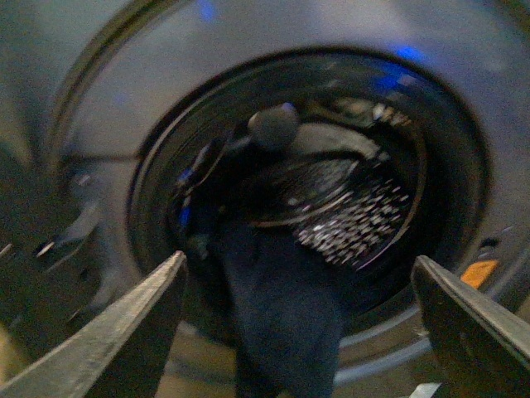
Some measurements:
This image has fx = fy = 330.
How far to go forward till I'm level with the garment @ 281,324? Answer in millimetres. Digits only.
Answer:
221
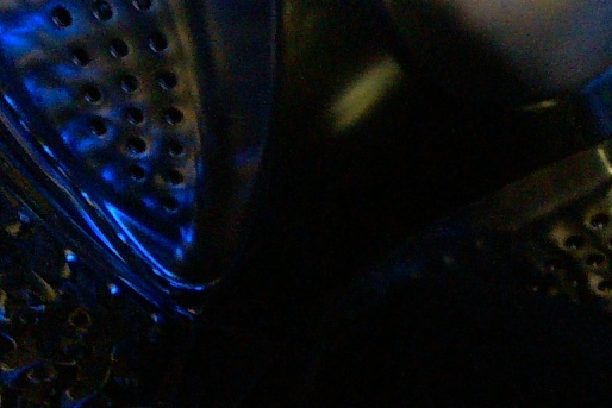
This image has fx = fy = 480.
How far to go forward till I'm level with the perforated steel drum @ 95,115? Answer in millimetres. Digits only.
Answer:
148
